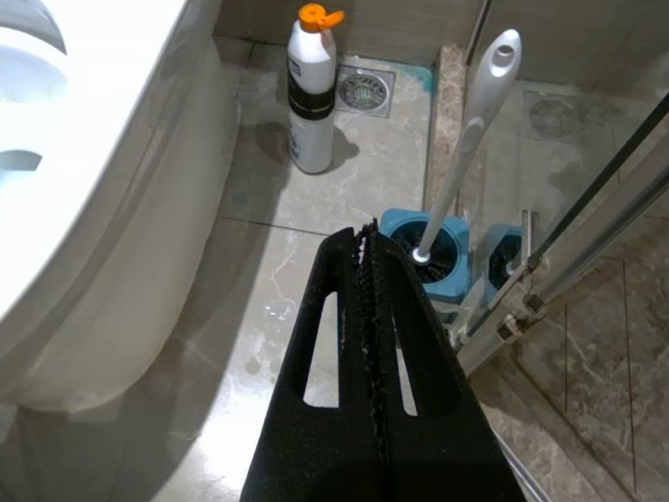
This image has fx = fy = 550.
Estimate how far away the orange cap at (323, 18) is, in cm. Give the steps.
Physical span ≈ 5.6 cm
Opposite edges: (299, 18), (344, 18)
Span in the image = 344 - 299 = 45 px
Depth = focal length × physical span / span in the image = 550 × 5.6 / 45 = 68.4 cm
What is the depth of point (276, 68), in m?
0.962
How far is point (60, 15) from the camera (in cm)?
41.8
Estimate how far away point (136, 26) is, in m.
0.412
